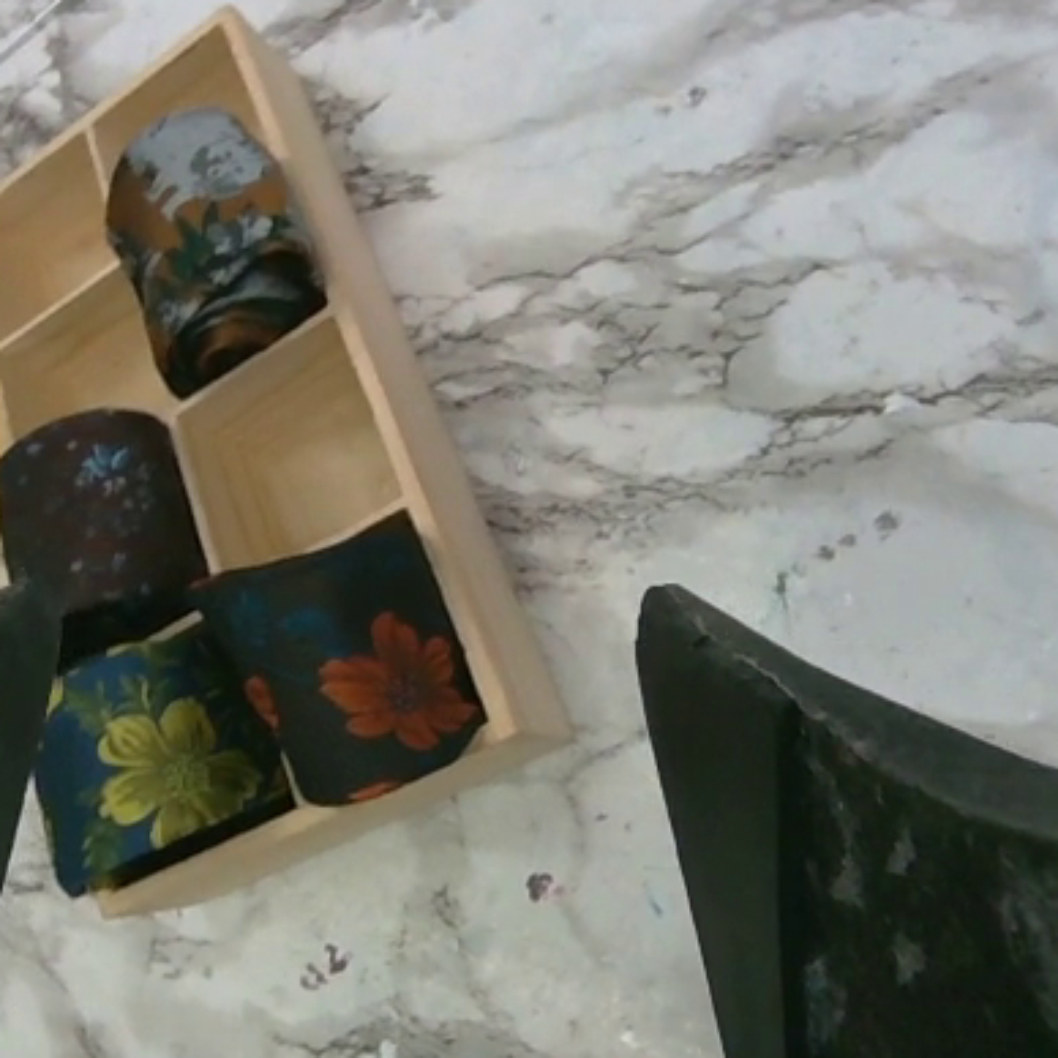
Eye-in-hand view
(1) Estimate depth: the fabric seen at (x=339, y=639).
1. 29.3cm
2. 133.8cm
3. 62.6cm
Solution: 1. 29.3cm
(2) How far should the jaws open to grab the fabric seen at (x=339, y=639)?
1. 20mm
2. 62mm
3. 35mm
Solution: 2. 62mm
